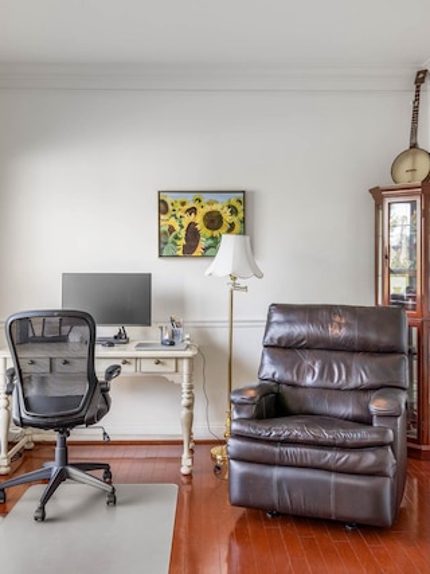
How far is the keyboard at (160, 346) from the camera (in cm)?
354.9
